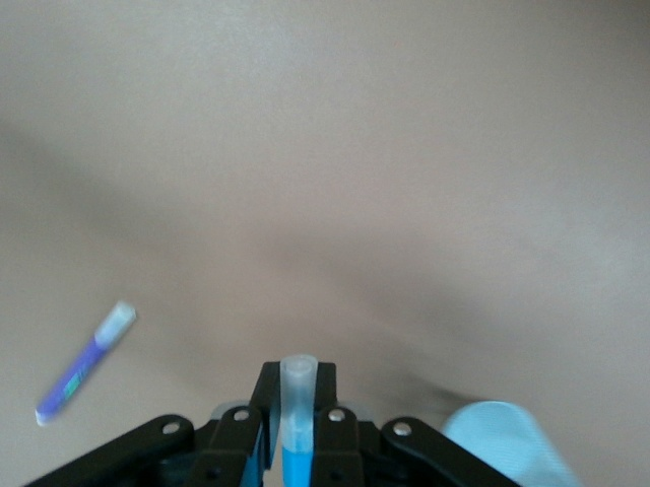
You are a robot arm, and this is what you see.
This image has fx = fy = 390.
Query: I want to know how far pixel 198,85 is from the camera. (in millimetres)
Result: About 284 millimetres.
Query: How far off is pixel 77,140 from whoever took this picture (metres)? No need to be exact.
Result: About 0.29 metres.
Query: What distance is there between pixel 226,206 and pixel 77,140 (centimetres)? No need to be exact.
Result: About 12 centimetres.
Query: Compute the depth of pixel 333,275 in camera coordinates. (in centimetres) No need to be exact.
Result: About 31 centimetres.
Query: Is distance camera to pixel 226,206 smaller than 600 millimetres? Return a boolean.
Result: True
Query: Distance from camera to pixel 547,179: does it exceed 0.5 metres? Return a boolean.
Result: False
